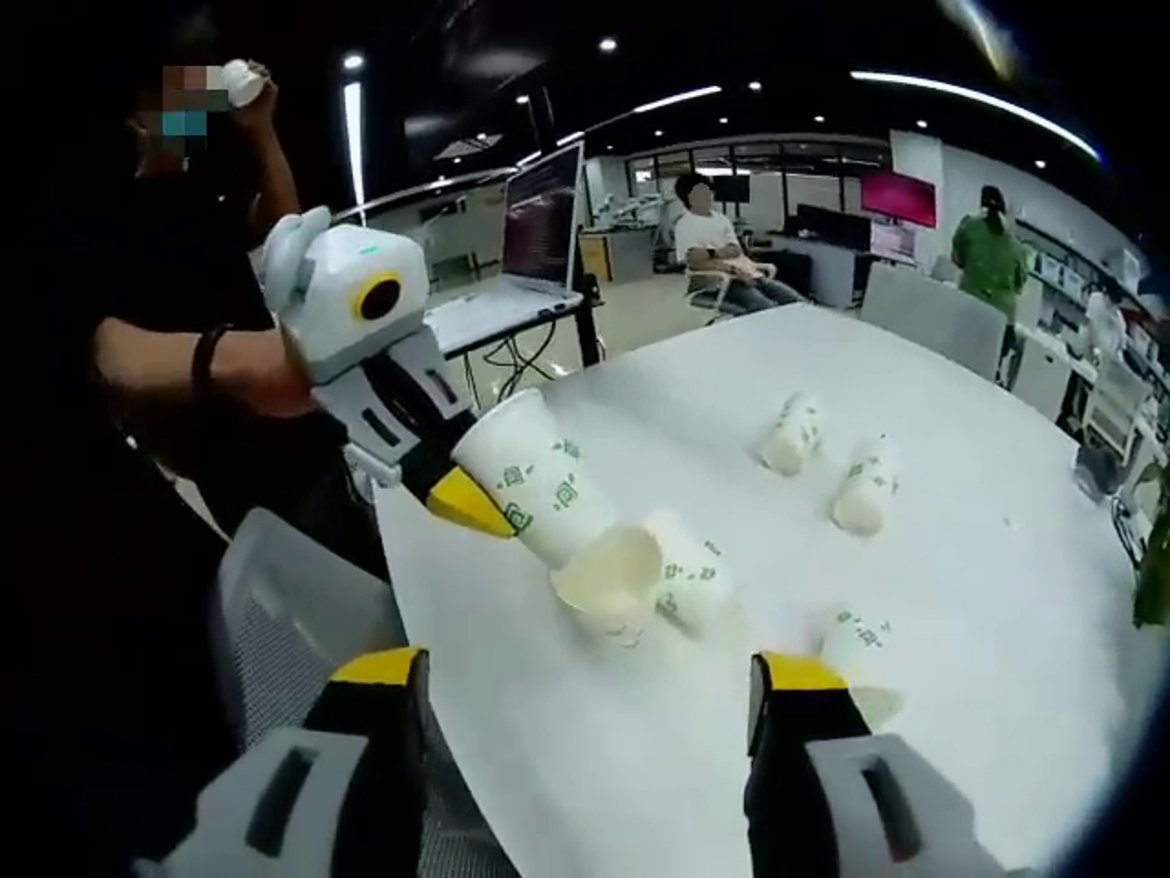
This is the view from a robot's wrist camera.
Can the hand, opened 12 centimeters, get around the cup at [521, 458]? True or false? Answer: True.
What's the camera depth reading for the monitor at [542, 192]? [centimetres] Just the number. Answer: 53
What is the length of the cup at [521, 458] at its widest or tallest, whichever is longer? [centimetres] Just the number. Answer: 8
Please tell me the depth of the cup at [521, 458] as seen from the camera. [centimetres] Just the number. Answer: 18
